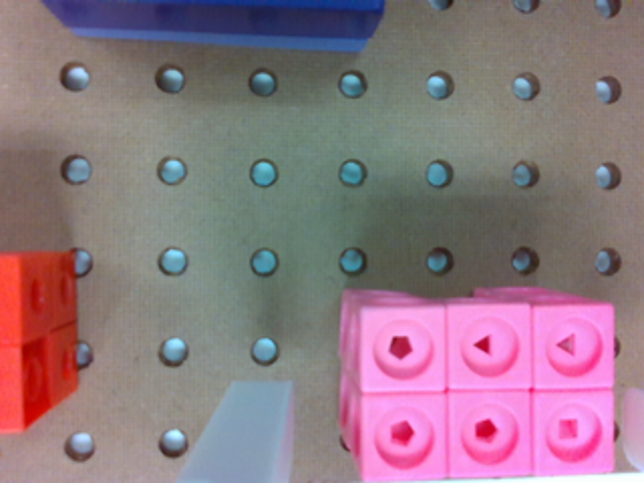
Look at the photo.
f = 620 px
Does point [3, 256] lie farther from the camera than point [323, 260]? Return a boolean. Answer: False
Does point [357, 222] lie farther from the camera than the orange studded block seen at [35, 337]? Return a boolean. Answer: True
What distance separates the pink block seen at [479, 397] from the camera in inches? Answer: 5.6 inches.
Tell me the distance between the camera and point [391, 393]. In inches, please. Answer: 5.5 inches.
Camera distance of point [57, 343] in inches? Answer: 6.1 inches.
